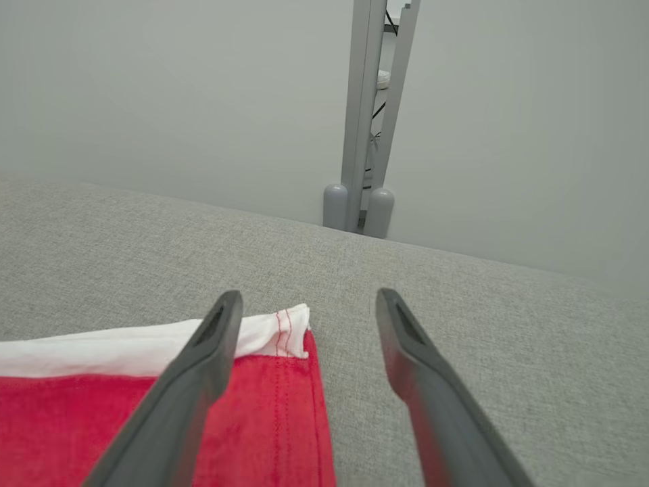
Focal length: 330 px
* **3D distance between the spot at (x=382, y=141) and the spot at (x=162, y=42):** 0.33 m.
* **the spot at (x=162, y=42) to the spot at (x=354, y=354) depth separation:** 0.26 m.
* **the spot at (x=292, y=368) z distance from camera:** 0.17 m.
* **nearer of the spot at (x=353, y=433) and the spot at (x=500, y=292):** The spot at (x=353, y=433).
